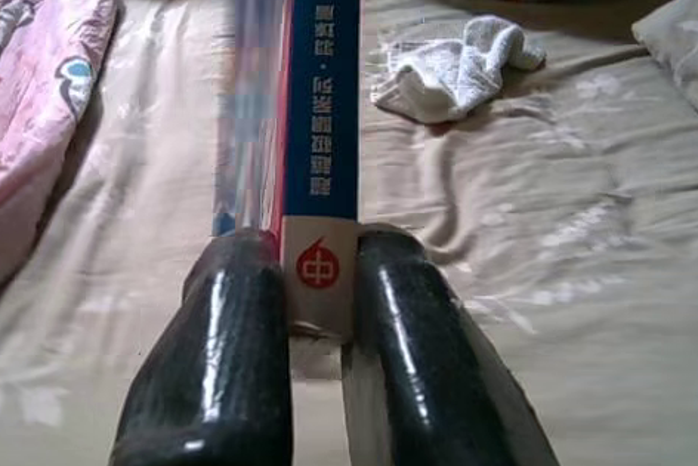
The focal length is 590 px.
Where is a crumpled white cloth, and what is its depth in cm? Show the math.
Pixel: (456, 65)
Endpoints: (385, 108), (515, 23)
Apparent size = √((515 - 385)² + (108 - 23)²) = 155 px
Physical size ≈ 17.8 cm
Depth = focal length · physical size / apparent size = 590 · 17.8 / 155 = 67.8 cm
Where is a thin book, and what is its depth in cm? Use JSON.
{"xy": [320, 59], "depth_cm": 9.2}
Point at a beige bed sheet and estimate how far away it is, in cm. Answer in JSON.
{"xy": [580, 267], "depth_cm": 44.8}
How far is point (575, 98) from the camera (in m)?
0.61
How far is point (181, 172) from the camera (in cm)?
63.0
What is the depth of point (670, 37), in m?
0.58
